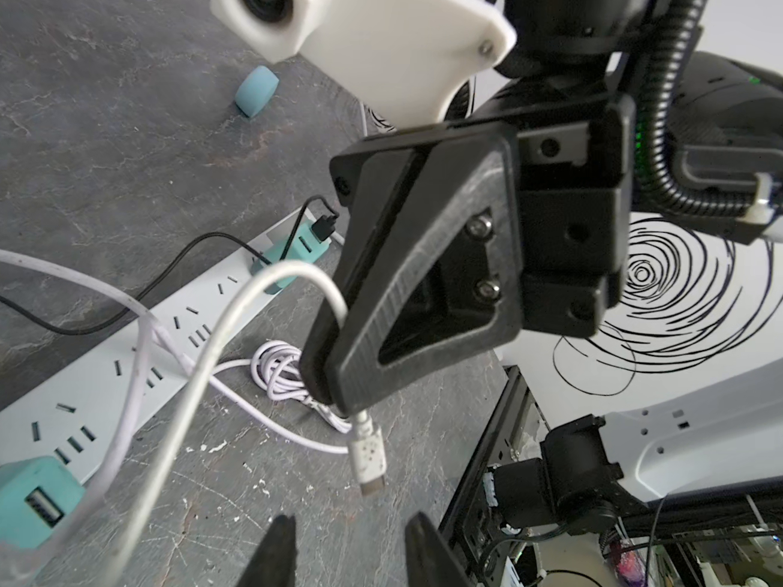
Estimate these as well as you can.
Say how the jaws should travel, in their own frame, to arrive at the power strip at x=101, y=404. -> 11.6 cm left / 4.1 cm down / 8.5 cm forward
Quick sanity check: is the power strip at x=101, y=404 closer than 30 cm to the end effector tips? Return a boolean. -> true
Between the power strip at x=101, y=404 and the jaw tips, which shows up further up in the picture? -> the power strip at x=101, y=404
